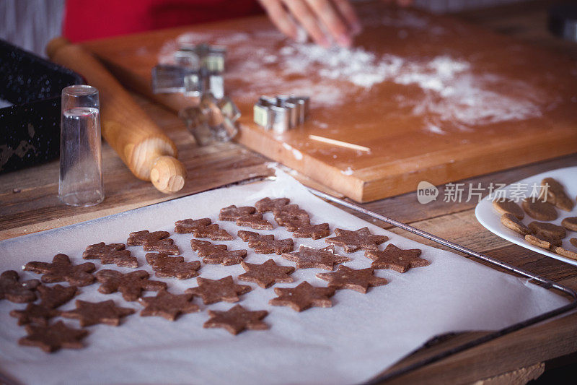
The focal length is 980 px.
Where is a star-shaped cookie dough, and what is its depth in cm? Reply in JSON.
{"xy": [97, 313], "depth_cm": 82.9}
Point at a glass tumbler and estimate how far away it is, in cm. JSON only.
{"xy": [80, 147], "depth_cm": 97.3}
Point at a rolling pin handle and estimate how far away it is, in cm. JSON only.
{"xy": [168, 174], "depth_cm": 99.5}
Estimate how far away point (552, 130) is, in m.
1.160
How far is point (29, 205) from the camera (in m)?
0.999
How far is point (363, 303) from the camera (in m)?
0.859
